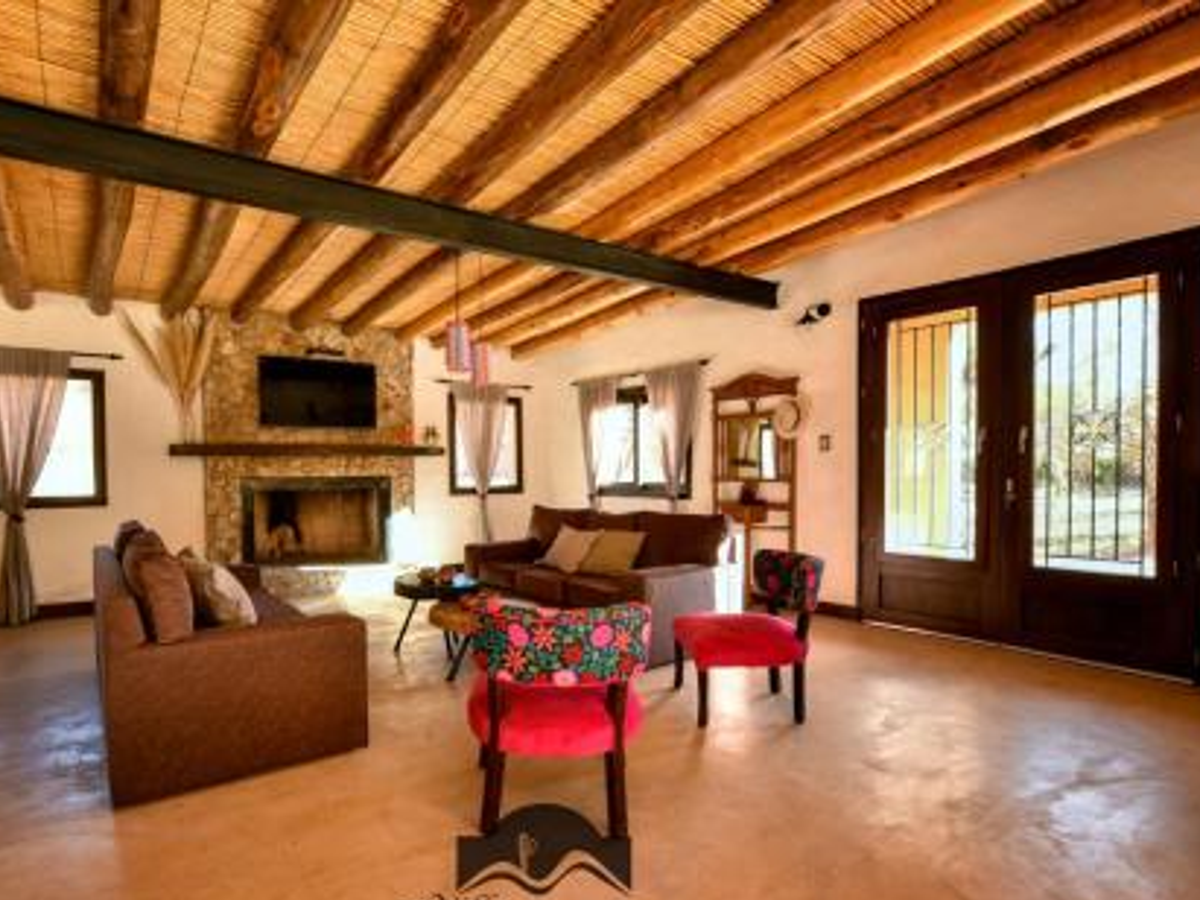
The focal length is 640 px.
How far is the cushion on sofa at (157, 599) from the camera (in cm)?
240.6
